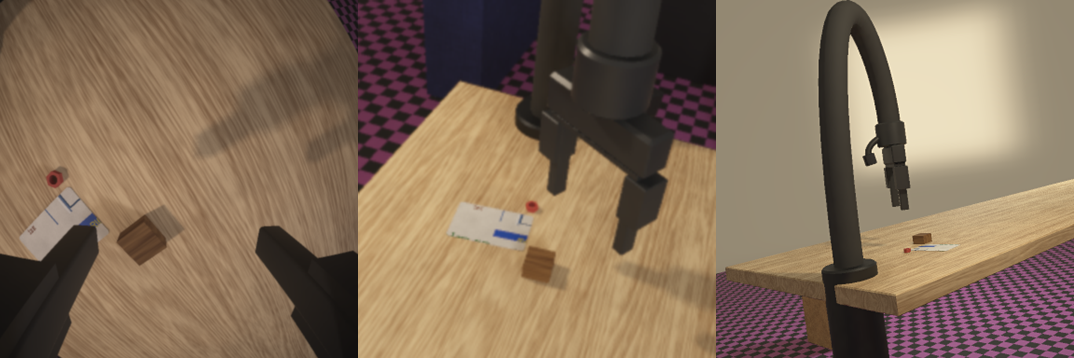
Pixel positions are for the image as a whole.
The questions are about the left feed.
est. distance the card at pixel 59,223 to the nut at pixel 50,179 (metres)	0.04
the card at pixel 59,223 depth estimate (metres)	0.17
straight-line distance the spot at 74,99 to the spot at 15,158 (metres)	0.08
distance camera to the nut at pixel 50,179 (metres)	0.16
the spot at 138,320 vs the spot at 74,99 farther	spot at 138,320
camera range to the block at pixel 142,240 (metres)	0.17
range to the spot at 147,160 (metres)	0.17
